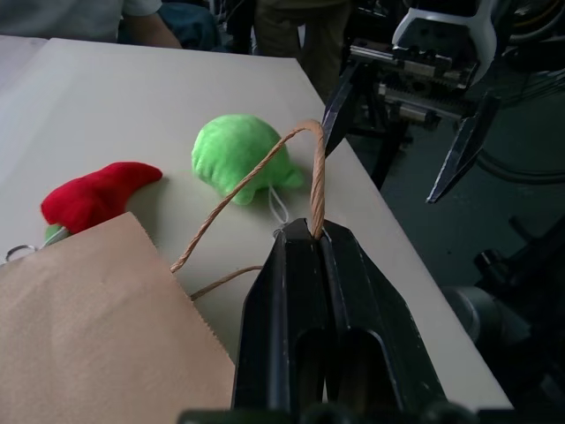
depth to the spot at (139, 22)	80 cm
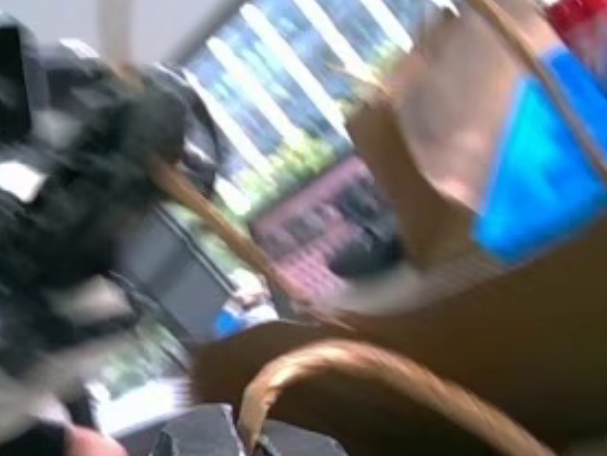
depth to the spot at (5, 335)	25 cm
